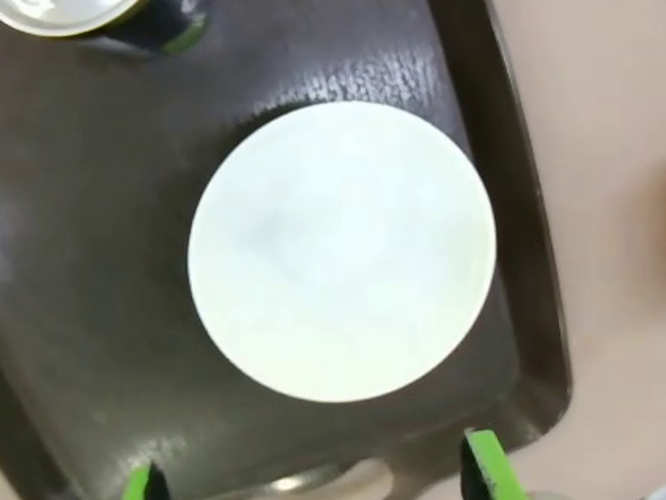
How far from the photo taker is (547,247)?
0.262 m

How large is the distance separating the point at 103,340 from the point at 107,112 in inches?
3.95

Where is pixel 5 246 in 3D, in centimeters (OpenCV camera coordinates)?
(-13.9, -0.1, 21.7)

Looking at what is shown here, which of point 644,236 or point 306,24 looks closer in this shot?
point 306,24

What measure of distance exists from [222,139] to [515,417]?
0.692ft

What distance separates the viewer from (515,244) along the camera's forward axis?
0.270 m

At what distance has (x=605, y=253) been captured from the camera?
12.28 inches

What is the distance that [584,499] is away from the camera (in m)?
0.370

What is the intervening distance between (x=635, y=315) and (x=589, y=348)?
0.133 feet

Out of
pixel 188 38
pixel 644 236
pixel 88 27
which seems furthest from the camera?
pixel 644 236

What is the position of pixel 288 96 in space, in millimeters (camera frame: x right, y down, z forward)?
(-18, -65, 234)

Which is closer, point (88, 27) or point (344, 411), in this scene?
point (88, 27)

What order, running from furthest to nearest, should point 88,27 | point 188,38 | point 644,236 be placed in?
point 644,236
point 188,38
point 88,27

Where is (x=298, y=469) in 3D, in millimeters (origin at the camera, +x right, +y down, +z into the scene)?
(-17, 117, 288)

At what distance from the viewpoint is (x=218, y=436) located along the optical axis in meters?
0.268

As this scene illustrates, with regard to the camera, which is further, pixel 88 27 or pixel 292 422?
pixel 292 422

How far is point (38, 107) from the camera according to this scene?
0.204m

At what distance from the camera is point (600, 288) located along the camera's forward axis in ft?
1.042

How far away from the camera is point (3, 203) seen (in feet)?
0.693

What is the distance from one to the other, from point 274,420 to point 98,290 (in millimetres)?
108

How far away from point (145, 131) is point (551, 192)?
0.205 m

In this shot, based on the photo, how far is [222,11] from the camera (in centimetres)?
21.8

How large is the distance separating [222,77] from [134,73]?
0.036 metres
